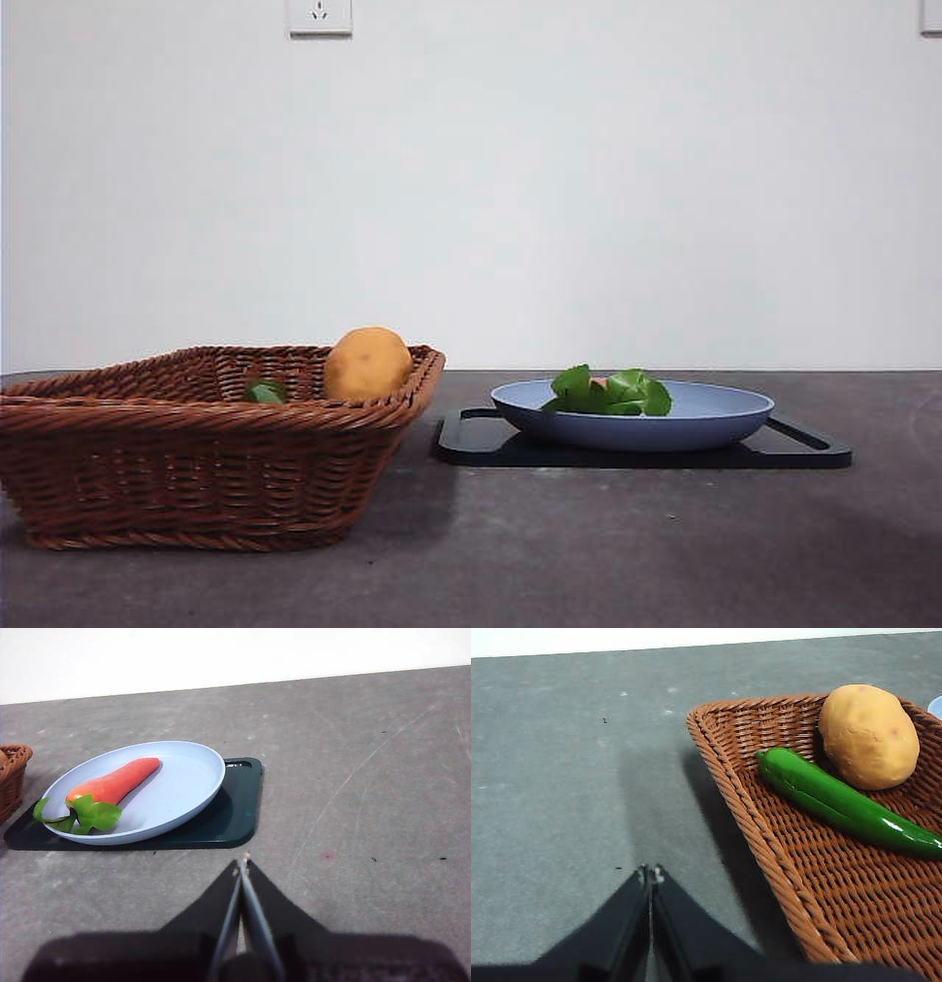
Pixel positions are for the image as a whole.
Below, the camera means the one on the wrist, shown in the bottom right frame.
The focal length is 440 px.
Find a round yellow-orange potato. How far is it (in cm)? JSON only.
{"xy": [868, 735], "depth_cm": 33.1}
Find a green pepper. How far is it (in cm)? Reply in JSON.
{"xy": [838, 800], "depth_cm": 30.6}
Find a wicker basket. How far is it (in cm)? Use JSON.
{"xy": [768, 848], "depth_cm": 22.3}
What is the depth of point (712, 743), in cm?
32.2
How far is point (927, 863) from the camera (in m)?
0.28
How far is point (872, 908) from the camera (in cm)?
25.7
